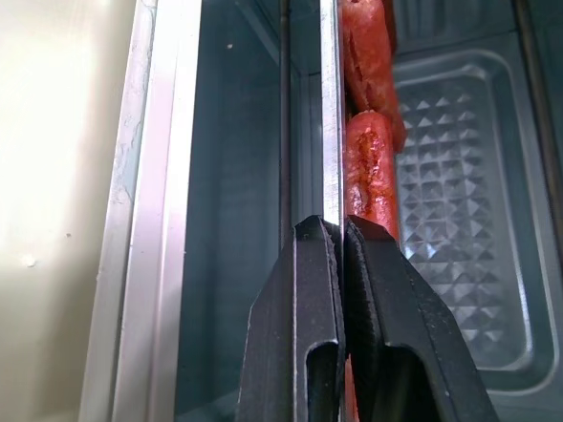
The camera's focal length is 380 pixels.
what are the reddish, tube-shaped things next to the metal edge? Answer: they look like sausages
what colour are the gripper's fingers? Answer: black
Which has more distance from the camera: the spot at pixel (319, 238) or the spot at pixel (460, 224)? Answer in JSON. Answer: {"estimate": "spot at pixel (460, 224)"}
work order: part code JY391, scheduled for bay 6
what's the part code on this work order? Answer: the part code is JY391.
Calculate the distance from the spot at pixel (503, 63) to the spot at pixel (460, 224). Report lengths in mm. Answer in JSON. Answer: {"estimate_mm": 111}
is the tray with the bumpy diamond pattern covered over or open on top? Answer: it looks open on top, with its textured bottom showing.
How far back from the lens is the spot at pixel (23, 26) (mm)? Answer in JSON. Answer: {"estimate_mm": 121}
